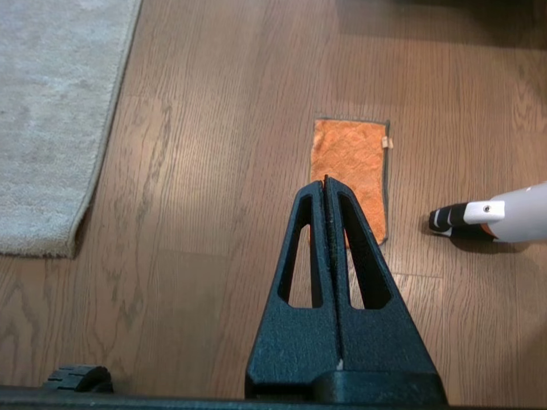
point column 453, row 386 z distance from camera	22.7 inches.
est. distance point column 424, row 89 to point column 138, row 298	26.3 inches.
Distance (point column 167, row 285, point column 453, row 386)	20.0 inches.
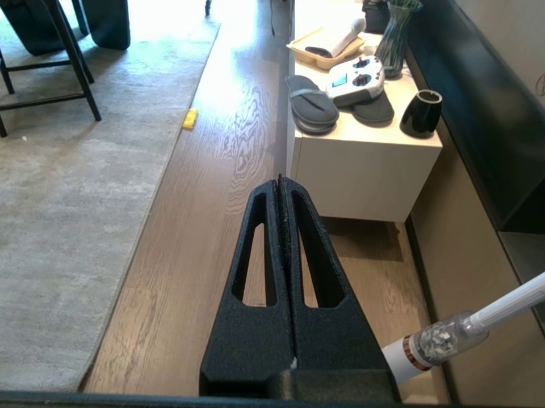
point column 70, row 281 z distance from camera	41.2 inches.
est. distance point column 499, row 382 to point column 32, row 43	97.6 inches.
Distance (point column 171, row 102, point column 145, row 266)	36.8 inches.
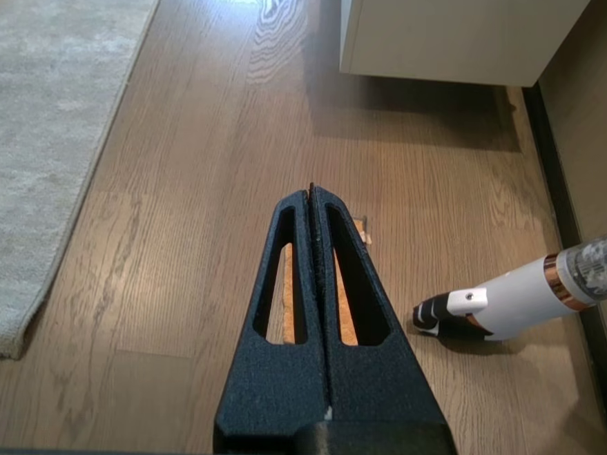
point column 197, row 5 z distance from camera	44.3 inches.
est. distance point column 454, row 362 to point column 170, row 237	20.7 inches.
Distance (point column 2, row 12, point column 271, row 7)	27.2 inches.
